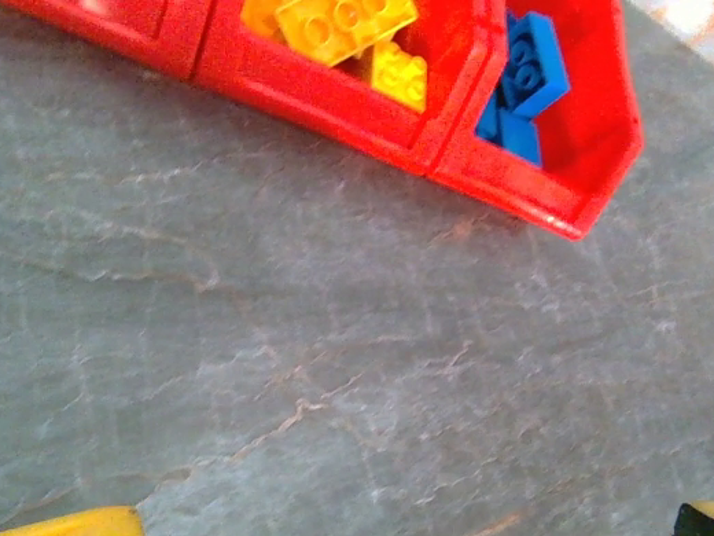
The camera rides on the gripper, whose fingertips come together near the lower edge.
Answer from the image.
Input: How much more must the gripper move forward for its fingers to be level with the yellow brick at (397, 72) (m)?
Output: 0.232
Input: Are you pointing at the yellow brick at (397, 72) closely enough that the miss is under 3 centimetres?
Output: no
